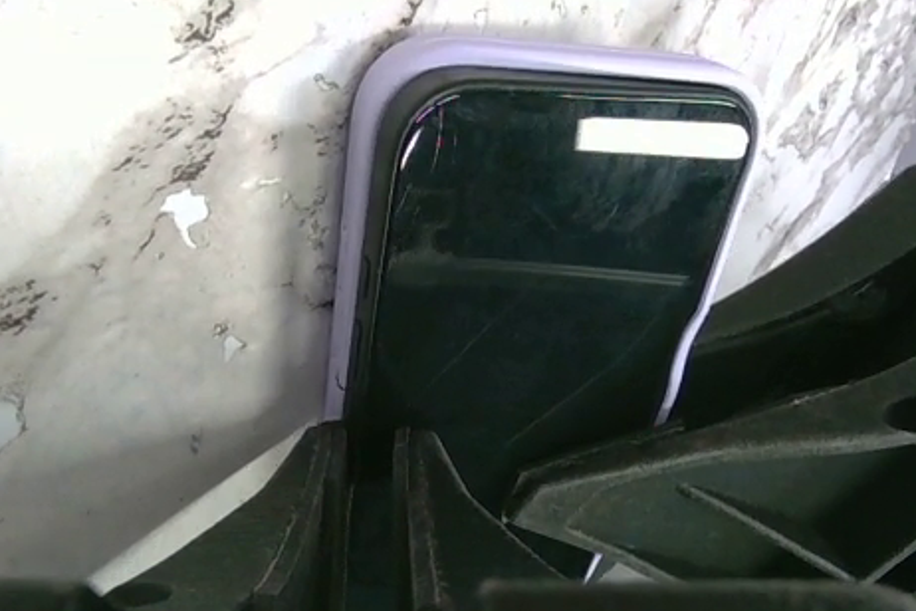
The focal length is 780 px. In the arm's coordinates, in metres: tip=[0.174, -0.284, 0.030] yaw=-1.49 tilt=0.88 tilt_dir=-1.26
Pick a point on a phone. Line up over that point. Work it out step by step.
Phone: pixel (544, 258)
Spot straight below the gripper: (370, 444)
Offset right in the picture ~ 0.032 m
Offset up in the picture ~ 0.033 m
Picture right, in the arm's axes = (cos(yaw), sin(yaw)) = (cos(-1.49), sin(-1.49)) = (0.081, -0.997)
Picture up, in the arm's axes = (-sin(yaw), cos(yaw)) = (0.997, 0.081)
Move = offset right * picture right + offset up * picture up = 0.032 * (0.081, -0.997) + 0.033 * (0.997, 0.081) = (0.035, -0.029) m
Goal = tip + move = (0.174, -0.284) + (0.035, -0.029) = (0.209, -0.313) m
Length of the move = sqrt(0.035**2 + (-0.029)**2) = 0.045 m
Lined up before the move (within 0.02 m)? 0.045 >= 0.02, so no
